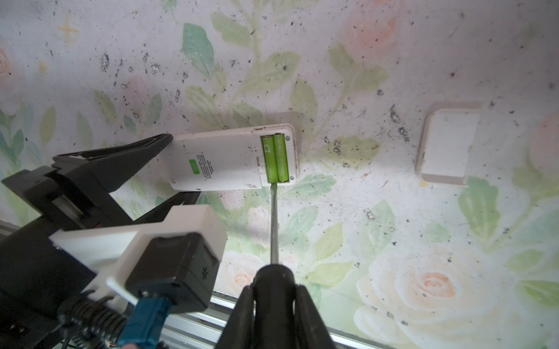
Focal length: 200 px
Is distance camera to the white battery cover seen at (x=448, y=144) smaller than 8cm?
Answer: No.
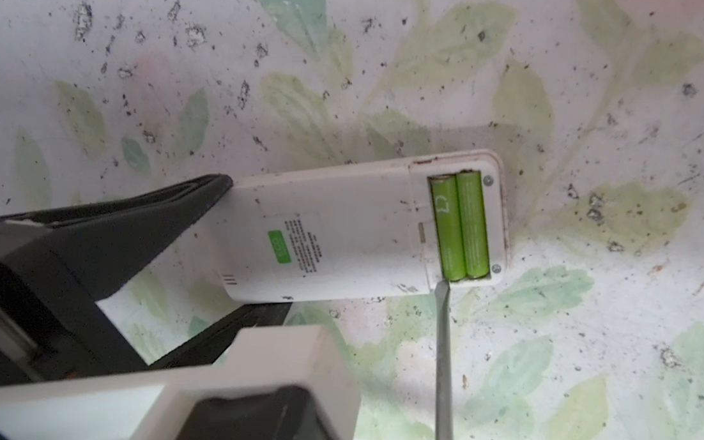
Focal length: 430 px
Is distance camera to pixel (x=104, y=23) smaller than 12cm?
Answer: No.
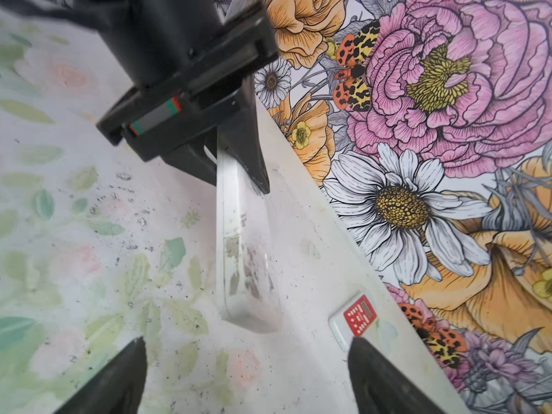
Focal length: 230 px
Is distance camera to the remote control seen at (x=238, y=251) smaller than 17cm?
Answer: Yes.
